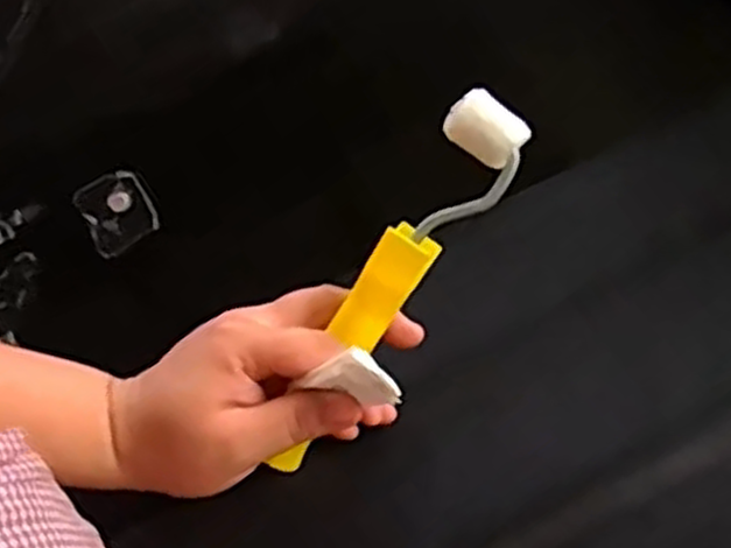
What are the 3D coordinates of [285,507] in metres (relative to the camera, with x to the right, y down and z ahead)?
(-0.042, 0.122, 0.462)

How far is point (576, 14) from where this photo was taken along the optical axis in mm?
679

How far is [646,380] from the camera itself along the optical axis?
0.450 metres

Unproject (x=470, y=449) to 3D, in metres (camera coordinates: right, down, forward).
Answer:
(0.055, 0.092, 0.459)

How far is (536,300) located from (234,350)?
0.165 m

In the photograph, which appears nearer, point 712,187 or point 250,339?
point 250,339

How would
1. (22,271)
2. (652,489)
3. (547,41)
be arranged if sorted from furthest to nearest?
(547,41) → (22,271) → (652,489)

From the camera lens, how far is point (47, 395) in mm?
404

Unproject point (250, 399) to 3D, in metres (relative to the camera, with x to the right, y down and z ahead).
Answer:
(-0.052, 0.057, 0.406)

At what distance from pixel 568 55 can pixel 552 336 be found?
299 millimetres

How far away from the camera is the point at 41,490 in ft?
1.008

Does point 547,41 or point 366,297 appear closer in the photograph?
point 366,297

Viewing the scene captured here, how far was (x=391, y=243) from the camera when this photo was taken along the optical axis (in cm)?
41.3

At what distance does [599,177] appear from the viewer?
0.473 m

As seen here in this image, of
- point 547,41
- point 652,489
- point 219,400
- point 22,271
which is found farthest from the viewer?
point 547,41

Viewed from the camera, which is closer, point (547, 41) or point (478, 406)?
point (478, 406)

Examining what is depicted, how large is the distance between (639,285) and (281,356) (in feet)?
0.636

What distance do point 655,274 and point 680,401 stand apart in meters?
0.068

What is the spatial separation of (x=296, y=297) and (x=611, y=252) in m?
0.168

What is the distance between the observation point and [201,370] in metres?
0.397

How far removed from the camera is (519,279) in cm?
47.1

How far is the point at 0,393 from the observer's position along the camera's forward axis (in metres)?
0.394

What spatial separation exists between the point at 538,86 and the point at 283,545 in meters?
0.409
